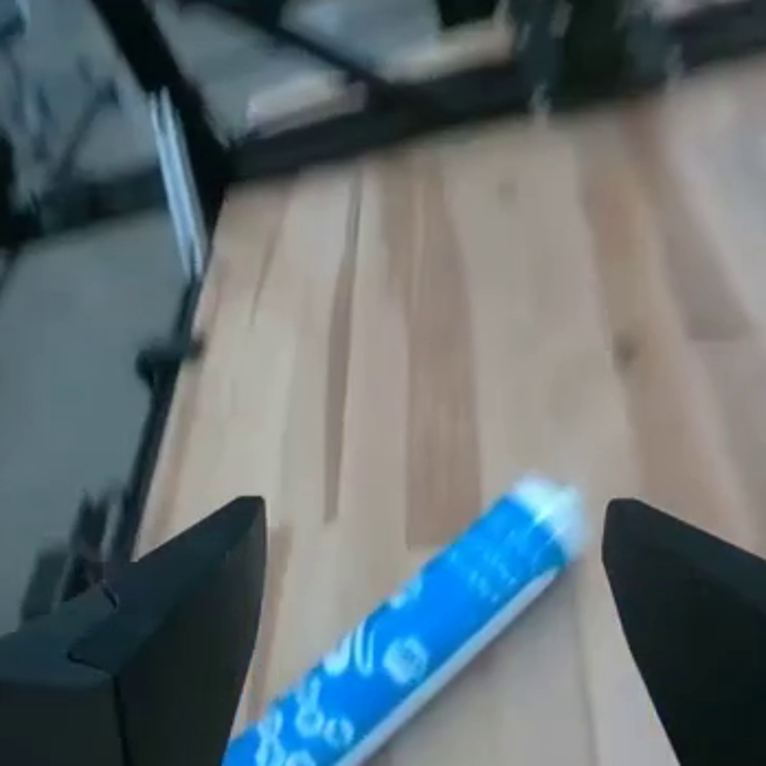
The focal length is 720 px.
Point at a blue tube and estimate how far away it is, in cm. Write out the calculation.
Location: (398, 657)
Edges: (372, 614), (439, 687)
Apparent size = sqrt((439 - 372)^2 + (687 - 614)^2) = 99 px
Physical size: about 4.4 cm
Distance from the camera = focal length * physical size / apparent size = 720 * 4.4 / 99 = 32.0 cm
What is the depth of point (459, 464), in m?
0.427
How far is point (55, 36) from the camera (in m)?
3.020
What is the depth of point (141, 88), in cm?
61.2
